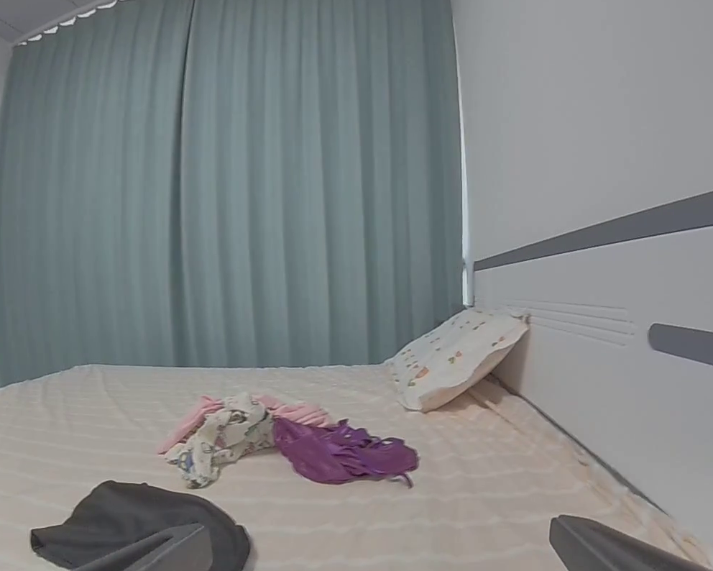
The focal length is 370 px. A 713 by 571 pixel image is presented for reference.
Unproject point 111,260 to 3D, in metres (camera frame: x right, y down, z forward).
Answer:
(-1.500, -0.190, 2.074)

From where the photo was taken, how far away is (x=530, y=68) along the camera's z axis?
0.957m

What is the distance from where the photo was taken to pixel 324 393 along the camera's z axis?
120.5cm

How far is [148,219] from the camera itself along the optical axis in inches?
81.07

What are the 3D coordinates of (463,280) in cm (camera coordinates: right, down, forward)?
(57.5, -3.6, 197.6)

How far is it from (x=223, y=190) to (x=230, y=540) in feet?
6.388

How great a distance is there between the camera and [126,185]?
6.810 feet

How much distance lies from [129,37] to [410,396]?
9.358ft

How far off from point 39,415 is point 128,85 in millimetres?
2115

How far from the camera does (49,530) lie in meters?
0.381

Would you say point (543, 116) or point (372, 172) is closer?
point (543, 116)

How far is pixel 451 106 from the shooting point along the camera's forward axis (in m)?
1.969

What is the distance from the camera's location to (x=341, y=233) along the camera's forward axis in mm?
2002

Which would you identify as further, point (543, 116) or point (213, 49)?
point (213, 49)

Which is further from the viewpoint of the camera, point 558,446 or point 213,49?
point 213,49

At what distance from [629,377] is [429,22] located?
2.247m

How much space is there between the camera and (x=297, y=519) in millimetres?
489

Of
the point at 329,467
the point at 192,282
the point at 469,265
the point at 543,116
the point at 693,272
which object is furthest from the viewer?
the point at 192,282

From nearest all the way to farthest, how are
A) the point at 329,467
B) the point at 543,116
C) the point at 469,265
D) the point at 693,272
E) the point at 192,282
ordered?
the point at 693,272 < the point at 329,467 < the point at 543,116 < the point at 469,265 < the point at 192,282

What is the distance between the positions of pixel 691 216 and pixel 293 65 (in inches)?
86.02

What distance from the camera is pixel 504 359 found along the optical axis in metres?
1.127

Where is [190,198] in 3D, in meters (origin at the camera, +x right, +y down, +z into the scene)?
(-0.947, -0.513, 2.054)

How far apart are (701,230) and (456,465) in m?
0.565
